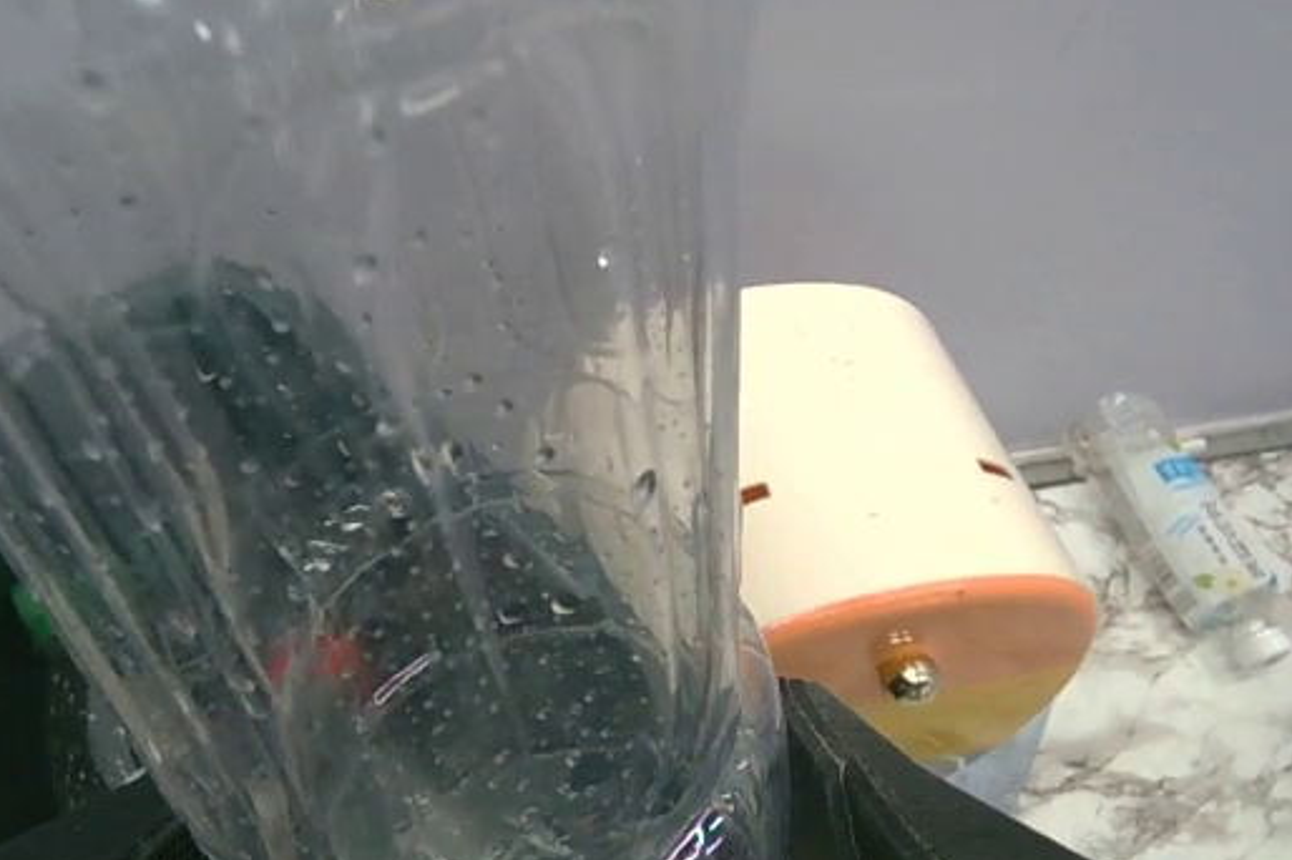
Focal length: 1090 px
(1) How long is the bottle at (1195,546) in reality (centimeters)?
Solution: 20.0 cm.
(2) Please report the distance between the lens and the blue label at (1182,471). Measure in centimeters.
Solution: 72.8 cm.
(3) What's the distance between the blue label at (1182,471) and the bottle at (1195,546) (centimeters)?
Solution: 5.6 cm.
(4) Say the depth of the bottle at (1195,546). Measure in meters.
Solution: 0.705 m.
